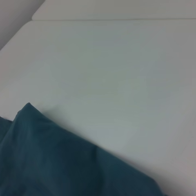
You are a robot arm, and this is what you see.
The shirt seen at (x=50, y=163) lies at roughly 0.335 m from the camera.
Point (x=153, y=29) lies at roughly 0.420 m from the camera.
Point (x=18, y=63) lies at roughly 0.605 m from the camera.
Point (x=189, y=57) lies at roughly 0.344 m from the camera.
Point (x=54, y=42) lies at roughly 0.571 m from the camera.
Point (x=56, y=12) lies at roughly 0.675 m from the camera.
